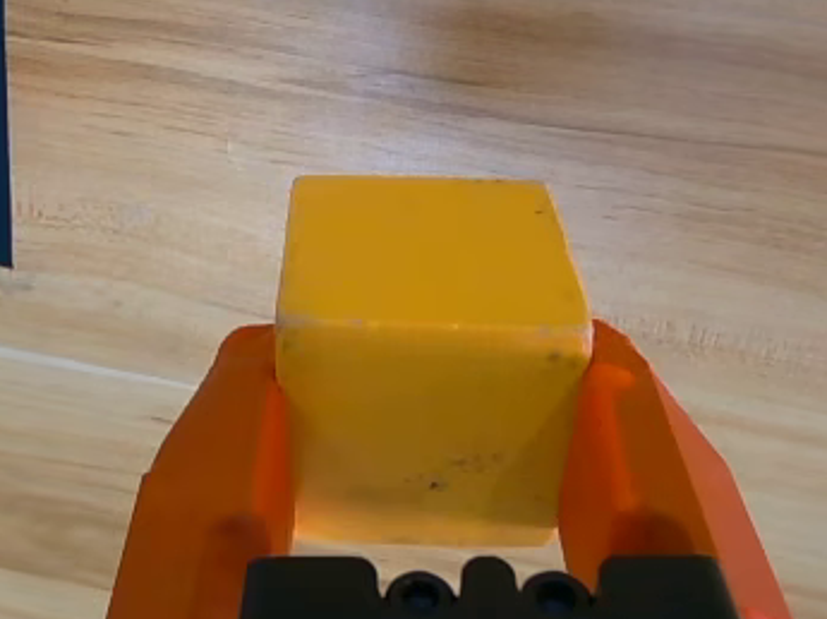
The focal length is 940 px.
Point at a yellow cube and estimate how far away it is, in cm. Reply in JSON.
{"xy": [432, 315], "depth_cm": 12.4}
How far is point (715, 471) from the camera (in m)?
0.109
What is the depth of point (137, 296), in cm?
27.0
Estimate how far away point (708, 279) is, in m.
0.245
